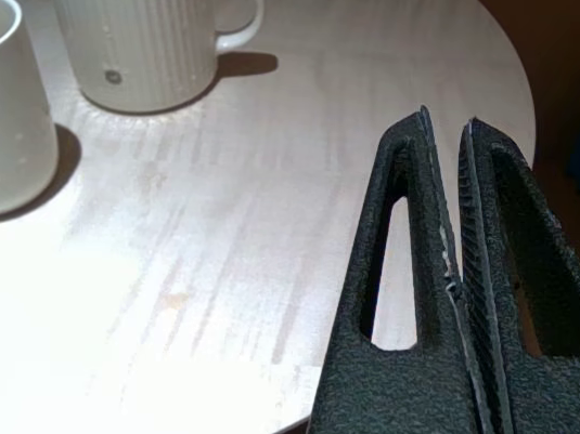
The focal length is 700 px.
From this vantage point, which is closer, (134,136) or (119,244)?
(119,244)

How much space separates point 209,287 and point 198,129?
0.126 metres

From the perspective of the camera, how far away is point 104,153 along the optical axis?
0.432 metres

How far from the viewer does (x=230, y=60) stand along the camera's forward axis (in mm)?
497

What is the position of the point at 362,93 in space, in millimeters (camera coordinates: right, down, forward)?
(49, -84, 466)

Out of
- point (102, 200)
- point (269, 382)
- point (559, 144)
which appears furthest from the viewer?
point (559, 144)

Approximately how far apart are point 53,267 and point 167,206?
0.213 feet

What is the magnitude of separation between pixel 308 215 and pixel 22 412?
0.163 m

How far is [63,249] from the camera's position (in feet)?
1.247

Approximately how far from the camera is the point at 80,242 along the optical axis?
38.3 centimetres

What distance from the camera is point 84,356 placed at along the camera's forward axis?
0.336 meters

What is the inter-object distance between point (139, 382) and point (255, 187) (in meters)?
0.129

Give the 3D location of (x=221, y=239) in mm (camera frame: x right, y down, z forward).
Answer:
(-35, 11, 381)

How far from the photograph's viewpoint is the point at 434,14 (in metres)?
0.536

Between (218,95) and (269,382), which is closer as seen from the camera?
(269,382)

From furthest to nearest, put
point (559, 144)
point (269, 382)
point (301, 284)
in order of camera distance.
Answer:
point (559, 144) > point (301, 284) > point (269, 382)

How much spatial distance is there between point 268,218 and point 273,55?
0.160 metres

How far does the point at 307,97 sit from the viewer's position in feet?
1.523

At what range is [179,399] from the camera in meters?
0.317

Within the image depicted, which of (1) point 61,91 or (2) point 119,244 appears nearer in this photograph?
(2) point 119,244

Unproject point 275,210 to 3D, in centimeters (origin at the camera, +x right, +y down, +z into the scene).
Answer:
(-0.7, -0.4, 39.3)

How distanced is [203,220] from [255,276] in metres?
0.050

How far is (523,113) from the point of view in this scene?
439mm
